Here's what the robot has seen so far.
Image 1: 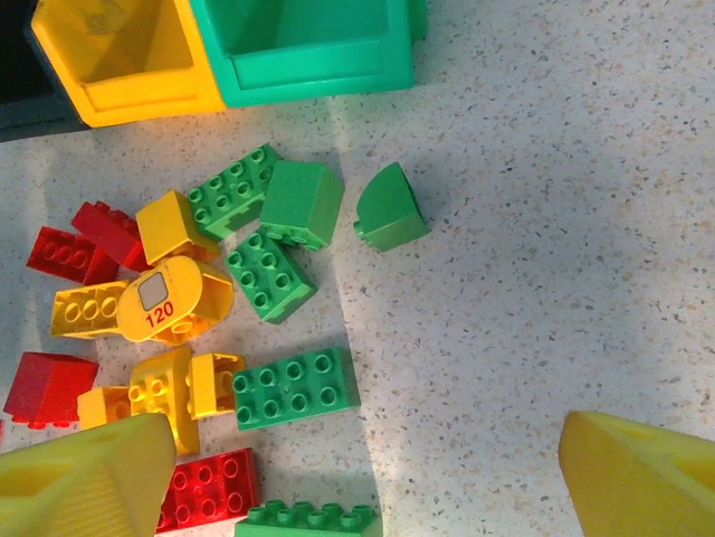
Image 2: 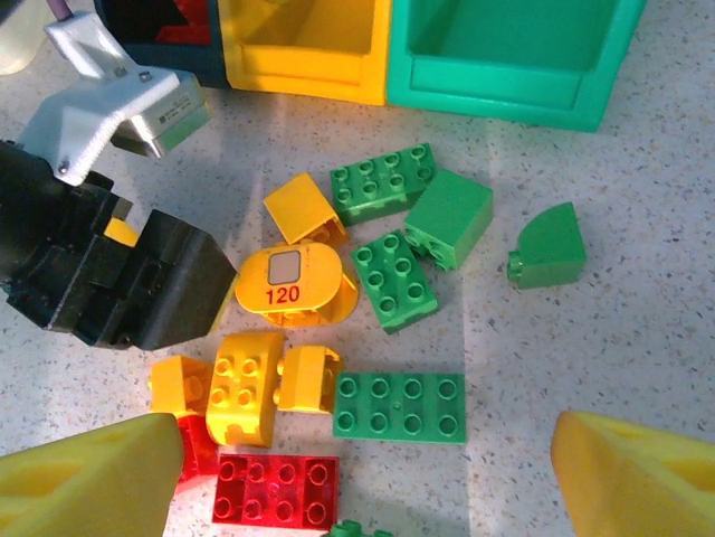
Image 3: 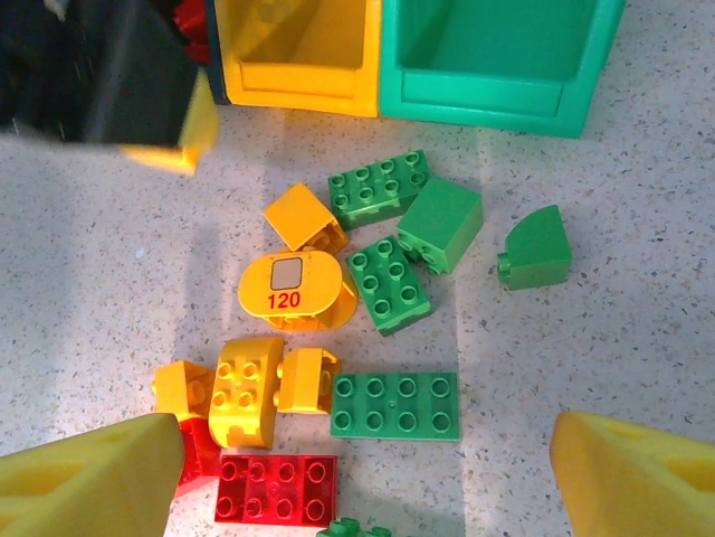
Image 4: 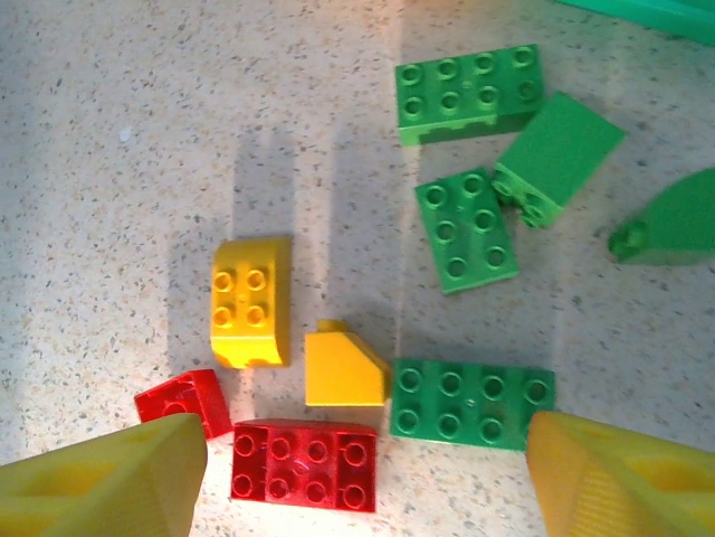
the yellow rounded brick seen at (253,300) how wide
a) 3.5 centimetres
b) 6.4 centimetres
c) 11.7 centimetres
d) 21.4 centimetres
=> a
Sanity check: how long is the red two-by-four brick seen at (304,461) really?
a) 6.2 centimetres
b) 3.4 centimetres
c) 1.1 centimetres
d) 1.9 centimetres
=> a
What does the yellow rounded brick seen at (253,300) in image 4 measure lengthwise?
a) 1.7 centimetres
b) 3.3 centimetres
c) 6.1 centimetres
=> c
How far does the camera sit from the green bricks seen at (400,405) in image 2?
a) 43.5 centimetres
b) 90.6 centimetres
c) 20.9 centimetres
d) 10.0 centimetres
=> c
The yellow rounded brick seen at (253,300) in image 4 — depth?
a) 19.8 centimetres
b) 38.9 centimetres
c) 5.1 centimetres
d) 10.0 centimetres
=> a
